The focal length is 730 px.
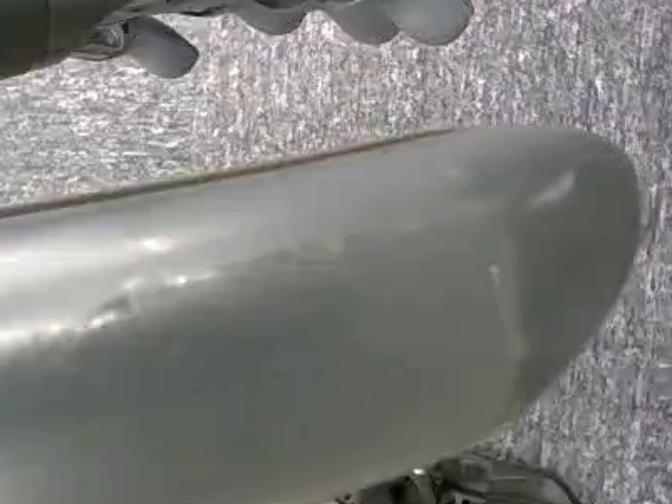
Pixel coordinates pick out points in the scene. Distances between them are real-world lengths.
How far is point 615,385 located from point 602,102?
236mm

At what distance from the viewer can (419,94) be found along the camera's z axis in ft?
2.341

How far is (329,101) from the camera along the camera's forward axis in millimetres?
764

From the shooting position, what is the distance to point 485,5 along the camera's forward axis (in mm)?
681

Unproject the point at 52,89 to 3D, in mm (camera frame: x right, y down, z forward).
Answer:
(-401, -230, 986)

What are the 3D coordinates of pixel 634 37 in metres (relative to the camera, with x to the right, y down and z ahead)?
(0.245, -0.179, 0.617)

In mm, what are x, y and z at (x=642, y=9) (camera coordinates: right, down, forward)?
(252, -202, 614)

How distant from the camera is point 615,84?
2.050ft

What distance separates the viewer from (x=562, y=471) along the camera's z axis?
2.118 ft

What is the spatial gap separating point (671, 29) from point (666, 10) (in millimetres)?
16

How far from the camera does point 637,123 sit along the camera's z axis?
2.021 feet

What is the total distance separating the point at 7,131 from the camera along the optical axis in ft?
3.405

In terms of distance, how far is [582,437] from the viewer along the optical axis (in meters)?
0.637

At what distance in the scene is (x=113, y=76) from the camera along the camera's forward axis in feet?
3.028
